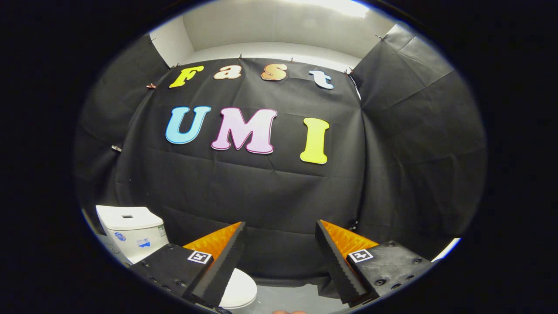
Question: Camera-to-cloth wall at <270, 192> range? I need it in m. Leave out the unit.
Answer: 0.69

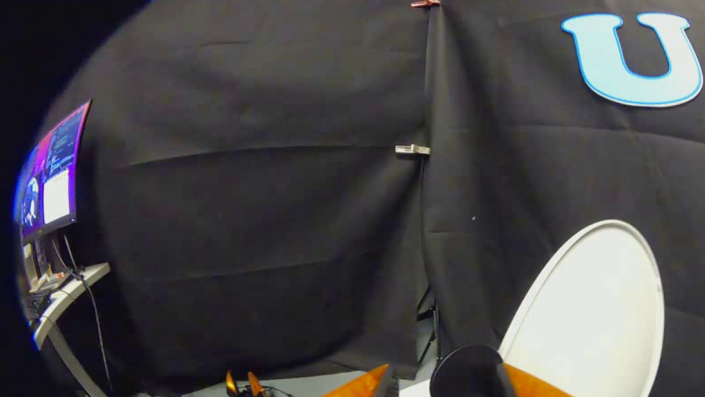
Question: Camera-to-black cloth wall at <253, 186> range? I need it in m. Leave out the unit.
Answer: 0.77

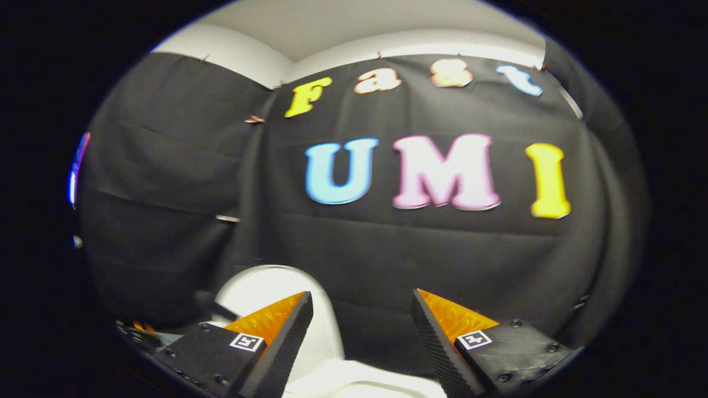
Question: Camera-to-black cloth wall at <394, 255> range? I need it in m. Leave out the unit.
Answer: 0.63

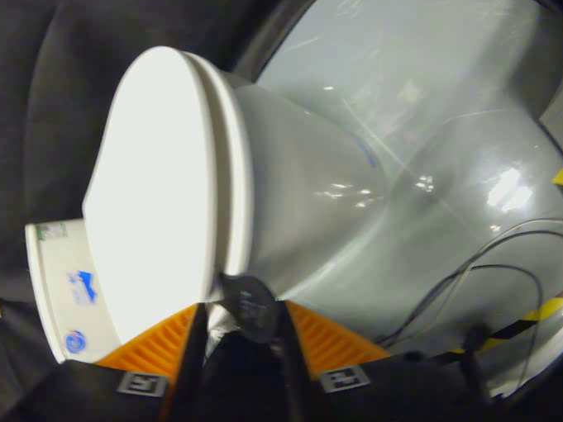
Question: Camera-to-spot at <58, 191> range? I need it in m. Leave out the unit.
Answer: 0.57

